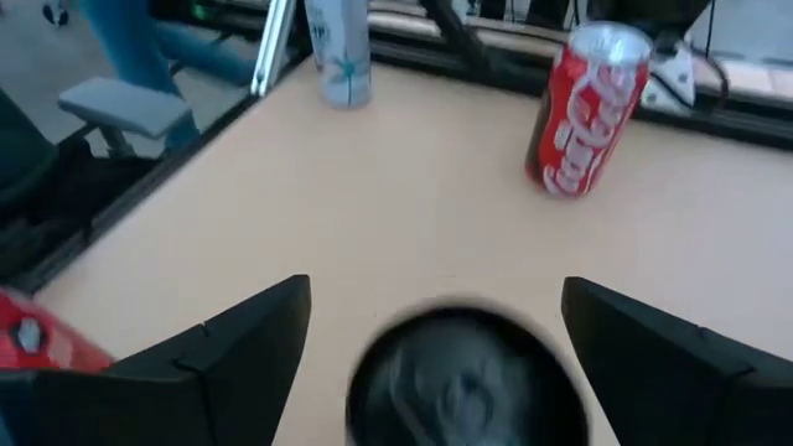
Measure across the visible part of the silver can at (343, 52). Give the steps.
Physical size ≈ 5.4 cm
Edge pixels: (315, 54), (369, 51)
Size in the image = √((369 − 315)² + (54 − 51)²) = 54 px
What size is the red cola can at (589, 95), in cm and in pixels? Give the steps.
Physical size ≈ 13.2 cm
Edge pixels: (548, 190), (620, 25)
Size in the image = √((620 − 548)² + (190 − 25)²) = 180 px
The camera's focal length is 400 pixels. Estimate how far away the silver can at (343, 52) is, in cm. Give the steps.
Distance = focal length × physical size / size in the image = 400 × 5.4 / 54 = 40.0 cm
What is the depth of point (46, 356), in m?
0.153
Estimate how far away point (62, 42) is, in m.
2.132
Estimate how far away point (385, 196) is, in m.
0.351
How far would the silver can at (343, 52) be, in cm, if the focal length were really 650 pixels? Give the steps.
Distance = focal length × physical size / size in the image = 650 × 5.4 / 54 = 65.0 cm
